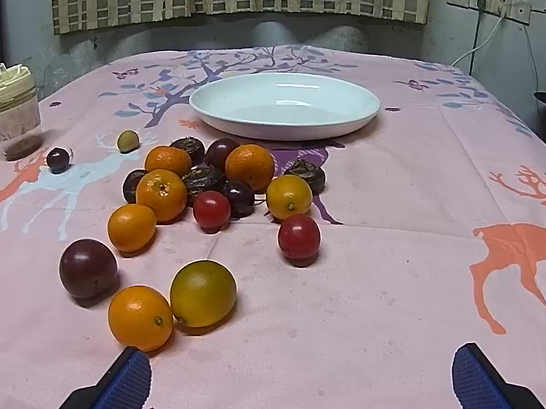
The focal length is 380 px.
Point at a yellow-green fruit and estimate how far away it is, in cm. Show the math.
Location: (203, 295)
Endpoints: (191, 262), (214, 328)
Size in pixels = √((214 - 191)² + (328 - 262)²) = 70 px
Physical size ≈ 4.0 cm
Depth = focal length × physical size / size in pixels = 380 × 4.0 / 70 = 21.7 cm
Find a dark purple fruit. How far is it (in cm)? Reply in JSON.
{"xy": [88, 268], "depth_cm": 21.1}
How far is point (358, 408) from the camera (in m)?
0.167
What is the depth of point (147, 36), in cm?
120.1
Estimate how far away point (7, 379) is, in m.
0.159
